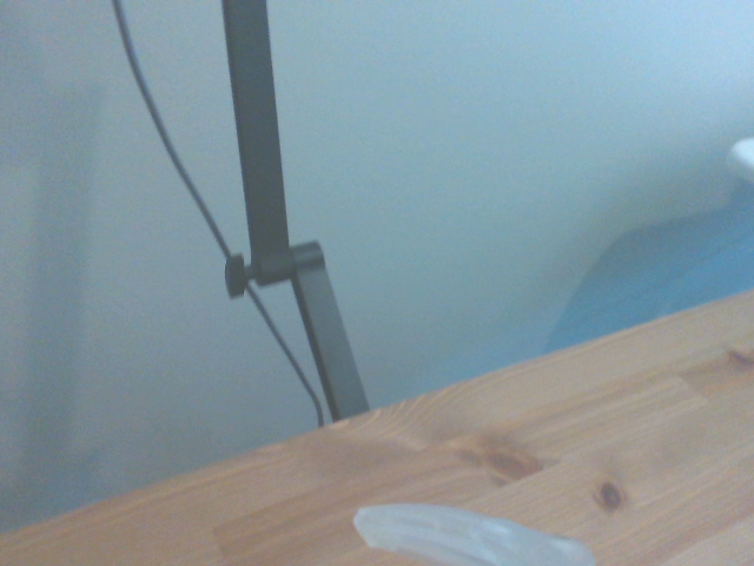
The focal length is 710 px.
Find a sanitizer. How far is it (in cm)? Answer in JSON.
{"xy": [471, 541], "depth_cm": 38.8}
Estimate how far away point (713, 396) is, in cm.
50.0
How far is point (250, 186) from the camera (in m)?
0.478
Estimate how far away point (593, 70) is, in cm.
75.8
